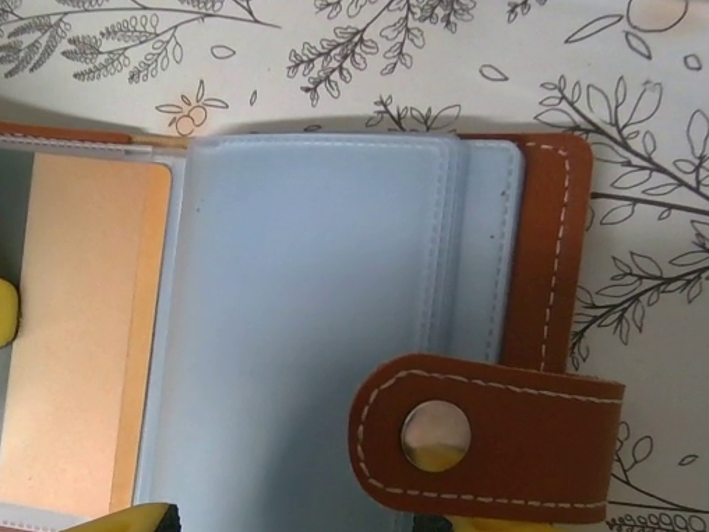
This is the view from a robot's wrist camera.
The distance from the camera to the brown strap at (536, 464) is 7.5 centimeters.
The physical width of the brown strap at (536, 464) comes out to 2.1 centimeters.
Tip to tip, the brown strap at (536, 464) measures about 3.8 centimeters.
